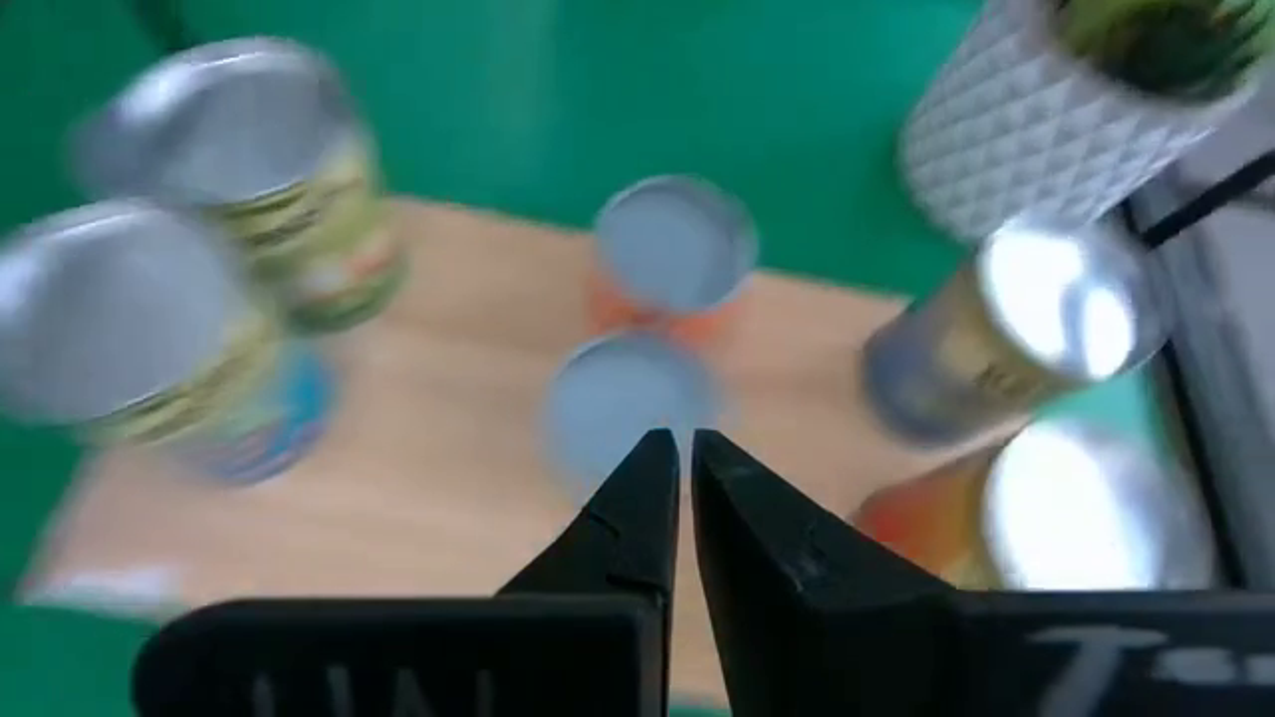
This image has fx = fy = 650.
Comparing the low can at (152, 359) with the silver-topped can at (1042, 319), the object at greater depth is the silver-topped can.
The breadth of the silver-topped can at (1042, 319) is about 5.8 centimeters.
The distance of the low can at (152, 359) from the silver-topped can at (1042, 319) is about 28.2 centimeters.
